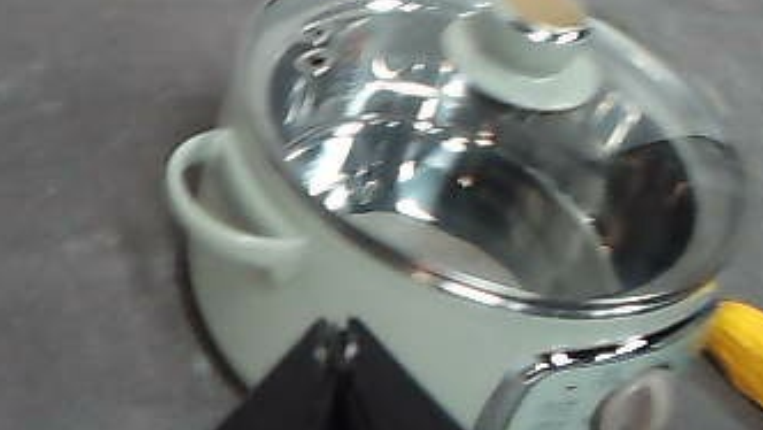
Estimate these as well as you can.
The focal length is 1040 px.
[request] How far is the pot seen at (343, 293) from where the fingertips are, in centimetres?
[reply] 27.1 centimetres.
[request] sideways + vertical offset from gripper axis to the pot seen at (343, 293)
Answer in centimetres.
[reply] Right: 0.3 centimetres, down: 12.3 centimetres.
